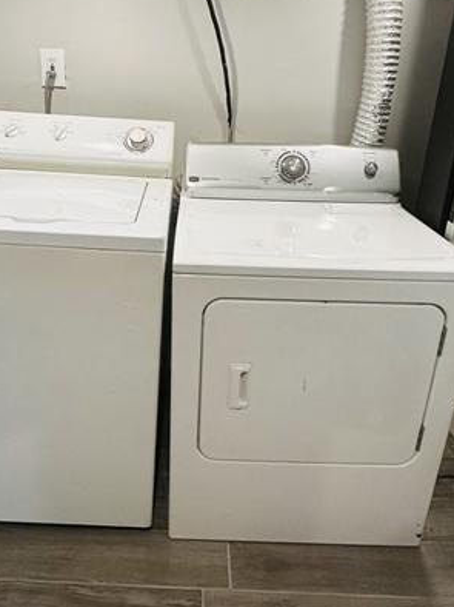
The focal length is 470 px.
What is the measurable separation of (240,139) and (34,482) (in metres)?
1.34

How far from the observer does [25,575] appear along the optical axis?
1.36 meters

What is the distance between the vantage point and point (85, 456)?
4.42 ft

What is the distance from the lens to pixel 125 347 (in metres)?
1.21

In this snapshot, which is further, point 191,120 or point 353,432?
point 191,120

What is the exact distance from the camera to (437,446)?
138 centimetres

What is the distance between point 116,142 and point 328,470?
118 centimetres

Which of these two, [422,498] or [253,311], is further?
[422,498]

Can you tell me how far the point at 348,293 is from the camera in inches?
45.1

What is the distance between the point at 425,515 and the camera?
150cm

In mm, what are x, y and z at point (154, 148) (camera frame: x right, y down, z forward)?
(-251, -539, 1519)

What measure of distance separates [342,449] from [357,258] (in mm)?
525

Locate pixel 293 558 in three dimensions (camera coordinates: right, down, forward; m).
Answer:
(0.17, 0.69, 1.48)

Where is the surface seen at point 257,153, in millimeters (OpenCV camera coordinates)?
(97, -510, 1504)

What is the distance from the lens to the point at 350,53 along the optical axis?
5.33 ft

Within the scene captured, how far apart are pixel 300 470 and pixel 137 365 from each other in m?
0.53

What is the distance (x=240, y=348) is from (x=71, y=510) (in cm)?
72

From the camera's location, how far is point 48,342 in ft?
3.88

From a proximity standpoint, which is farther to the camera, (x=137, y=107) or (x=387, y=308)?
(x=137, y=107)

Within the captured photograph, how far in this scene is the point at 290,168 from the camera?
1.51 metres

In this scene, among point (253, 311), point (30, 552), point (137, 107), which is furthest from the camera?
point (137, 107)

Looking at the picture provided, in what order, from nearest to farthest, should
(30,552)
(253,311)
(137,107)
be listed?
1. (253,311)
2. (30,552)
3. (137,107)

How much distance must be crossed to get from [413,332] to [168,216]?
2.21ft
